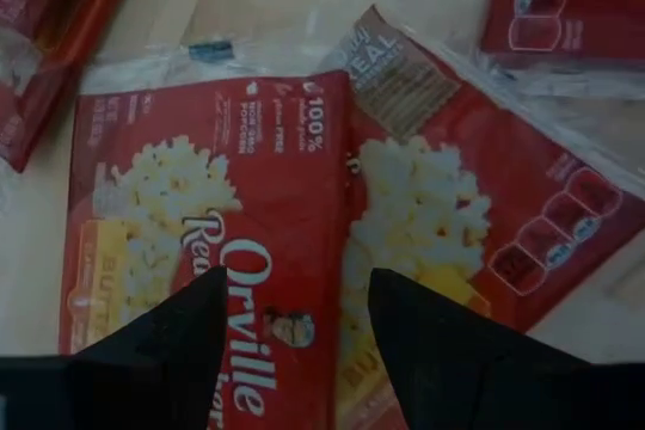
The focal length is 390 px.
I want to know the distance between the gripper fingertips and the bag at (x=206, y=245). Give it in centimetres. I'd put it at 3.6 centimeters.
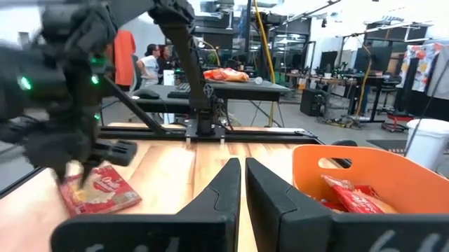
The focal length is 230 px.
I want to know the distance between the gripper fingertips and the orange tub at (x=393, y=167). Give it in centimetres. I'd put it at 36.4 centimeters.
